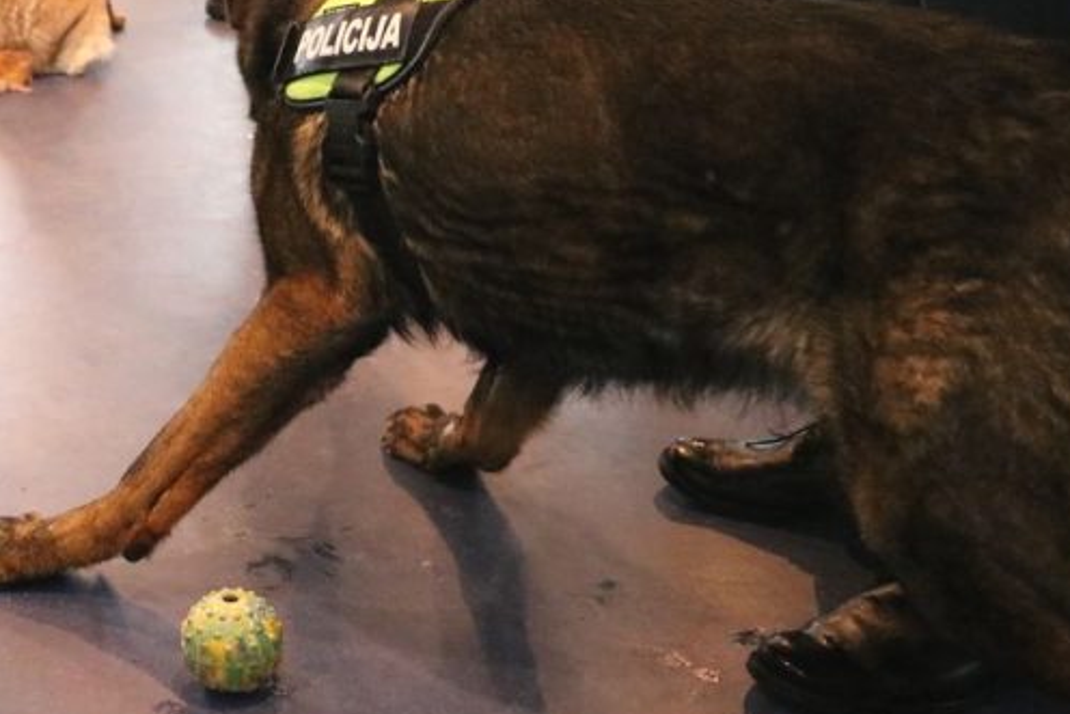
### Tell me how far it is between the black boot at [870, 665] and the spot at [738, 335]. I need it in feet.
1.2 ft

### Figure out whether the spot at [738, 335] or the spot at [432, 570] is nearer the camera.
The spot at [738, 335]

### Could you estimate how far the spot at [706, 240] is from the camera in feet?
5.5 ft

